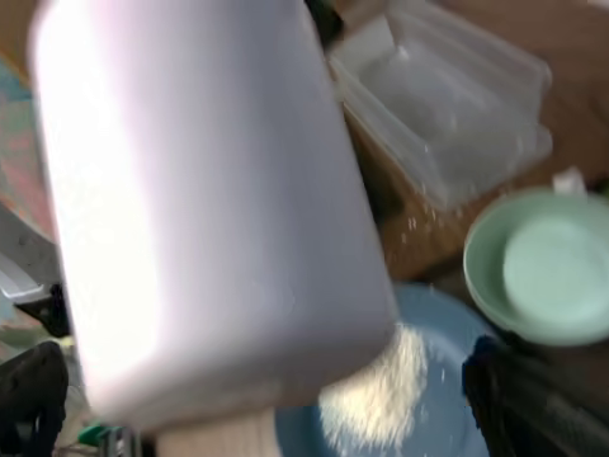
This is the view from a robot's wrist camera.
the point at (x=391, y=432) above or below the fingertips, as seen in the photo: below
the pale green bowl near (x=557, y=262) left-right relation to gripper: right
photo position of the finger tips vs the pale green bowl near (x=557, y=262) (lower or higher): lower
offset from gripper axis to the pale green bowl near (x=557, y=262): 257 millimeters right; 104 millimeters down
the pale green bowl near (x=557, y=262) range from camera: 354 millimeters
